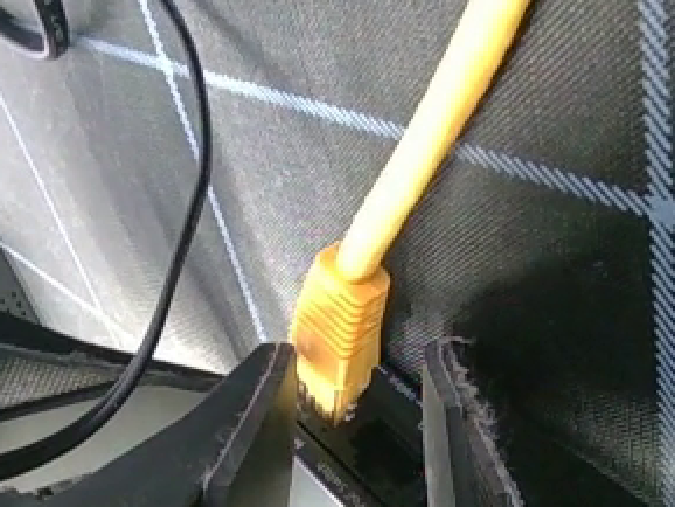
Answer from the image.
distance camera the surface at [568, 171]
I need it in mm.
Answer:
105 mm
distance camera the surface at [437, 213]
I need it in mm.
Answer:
130 mm
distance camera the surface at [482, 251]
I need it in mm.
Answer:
126 mm
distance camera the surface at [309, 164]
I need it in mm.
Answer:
150 mm
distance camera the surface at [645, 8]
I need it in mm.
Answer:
86 mm
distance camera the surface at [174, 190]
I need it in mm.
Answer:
201 mm
